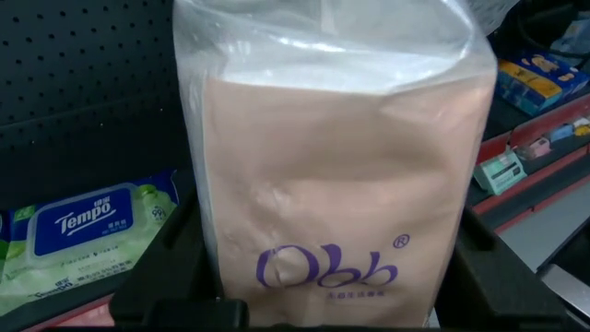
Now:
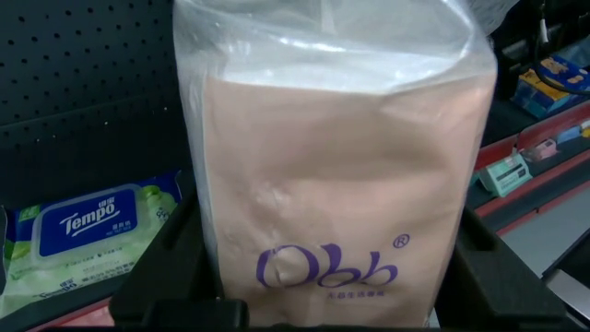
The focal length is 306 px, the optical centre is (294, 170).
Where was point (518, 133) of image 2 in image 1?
[511, 130]
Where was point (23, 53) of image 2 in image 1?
[17, 53]
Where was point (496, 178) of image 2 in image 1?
[491, 176]
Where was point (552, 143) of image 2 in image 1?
[545, 141]
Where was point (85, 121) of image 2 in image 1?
[80, 122]
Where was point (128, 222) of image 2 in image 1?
[124, 221]
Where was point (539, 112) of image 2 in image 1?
[532, 109]
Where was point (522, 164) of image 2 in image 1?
[516, 162]
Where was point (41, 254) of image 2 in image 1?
[36, 253]
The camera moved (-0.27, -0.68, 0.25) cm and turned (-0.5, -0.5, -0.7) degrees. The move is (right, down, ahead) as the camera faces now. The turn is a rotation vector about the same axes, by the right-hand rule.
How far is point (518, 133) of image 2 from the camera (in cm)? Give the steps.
In image 1: (511, 130)
Lens distortion: small
With the camera's turn undone = (511, 130) rotated by (0.5, 0.5, 0.7) degrees = (516, 130)
Shift in y = 130 - 133 = -3 px, too small to triangulate
Depth by eye ≈ 58.4 cm
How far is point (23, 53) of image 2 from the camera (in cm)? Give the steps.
In image 1: (17, 53)
Lens distortion: small
With the camera's turn undone = (17, 53) rotated by (0.5, 0.5, 0.7) degrees = (22, 48)
Shift in y = 48 - 53 = -5 px, too small to triangulate
Depth by eye ≈ 37.1 cm
